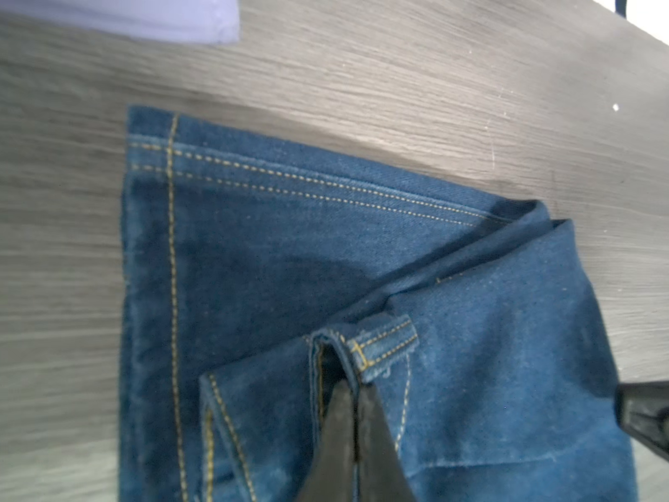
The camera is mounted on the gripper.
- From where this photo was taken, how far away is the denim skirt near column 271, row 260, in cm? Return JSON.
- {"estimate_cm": 12}
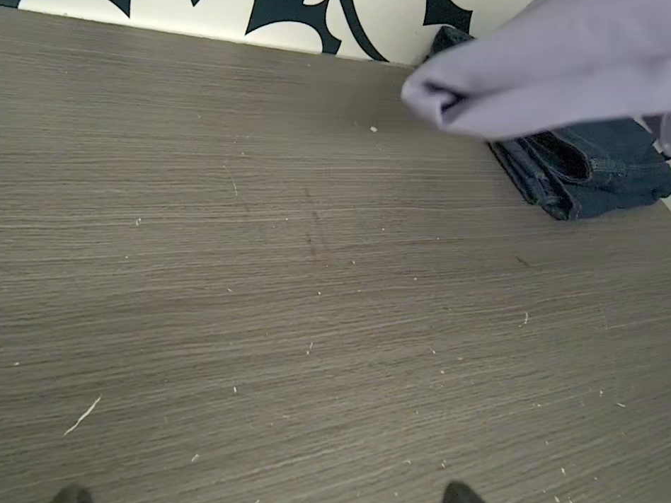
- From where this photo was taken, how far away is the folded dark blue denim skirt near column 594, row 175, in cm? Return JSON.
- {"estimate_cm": 51}
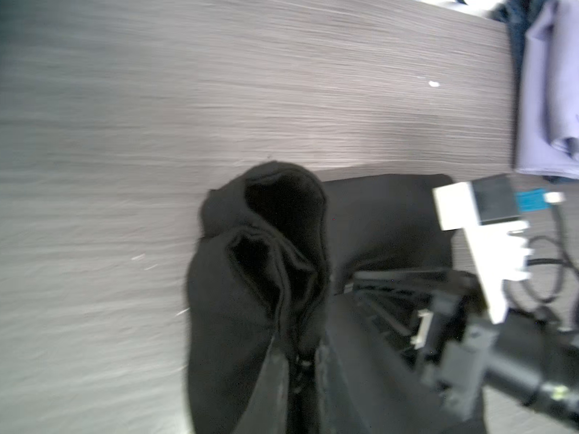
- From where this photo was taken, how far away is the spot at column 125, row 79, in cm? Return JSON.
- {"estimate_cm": 22}
